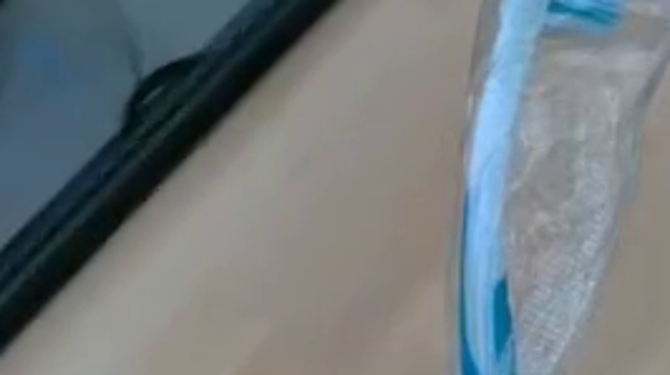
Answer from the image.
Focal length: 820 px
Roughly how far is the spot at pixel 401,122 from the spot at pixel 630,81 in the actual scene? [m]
0.289

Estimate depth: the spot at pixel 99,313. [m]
0.392

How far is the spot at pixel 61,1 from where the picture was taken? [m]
2.329

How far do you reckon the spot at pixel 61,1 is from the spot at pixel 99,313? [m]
2.103

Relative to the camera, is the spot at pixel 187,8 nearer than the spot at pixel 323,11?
no

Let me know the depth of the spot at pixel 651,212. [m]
0.324

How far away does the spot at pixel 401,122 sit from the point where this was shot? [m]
0.403

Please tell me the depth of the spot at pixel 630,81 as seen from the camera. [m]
0.115

